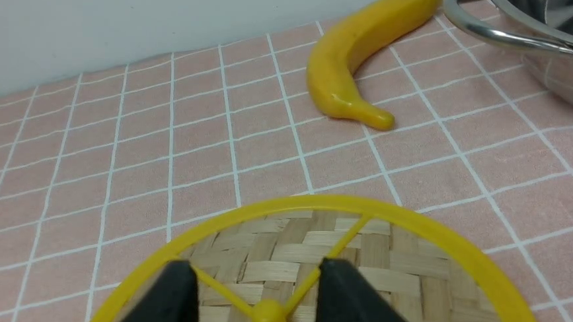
> Give the pixel coordinates of the lid.
x=400, y=280
> How do pixel x=230, y=308 and pixel x=304, y=117 compare, which is closer to the camera?
Pixel x=230, y=308.
